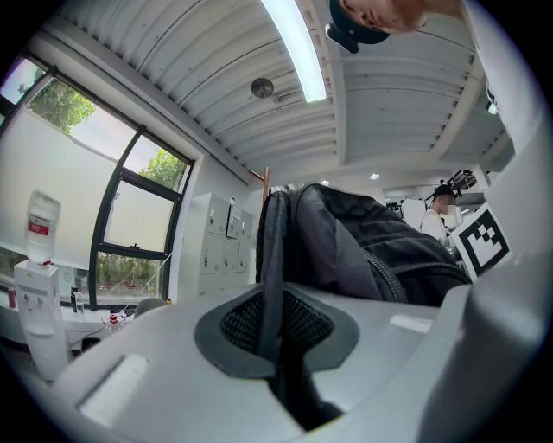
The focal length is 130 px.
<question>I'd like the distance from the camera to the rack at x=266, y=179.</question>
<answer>Approx. 0.73 metres.</answer>
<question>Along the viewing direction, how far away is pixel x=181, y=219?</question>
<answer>Approx. 1.50 metres.</answer>
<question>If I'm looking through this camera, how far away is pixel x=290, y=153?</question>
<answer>Approx. 2.15 metres.</answer>
